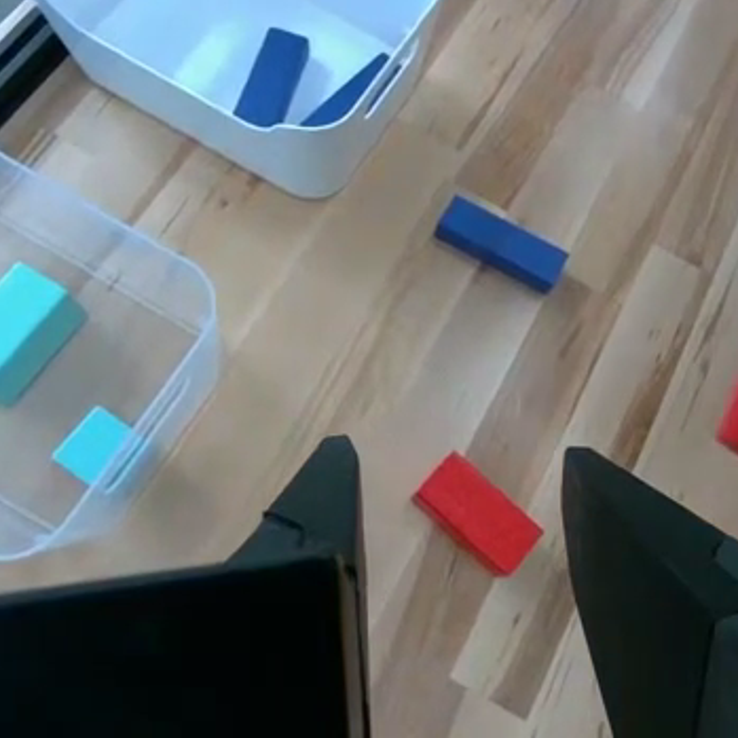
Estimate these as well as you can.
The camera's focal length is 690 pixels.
- gripper opening for the red block at pixel column 459, row 497: 1.2 in.
